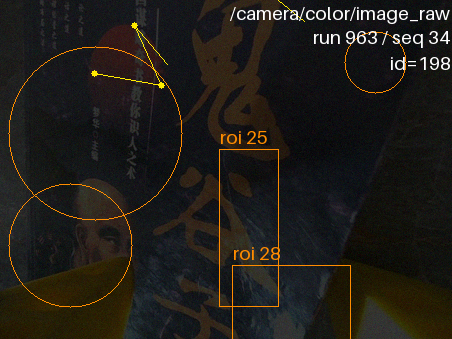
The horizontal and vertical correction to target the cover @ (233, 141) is 1 mm right and 45 mm up.
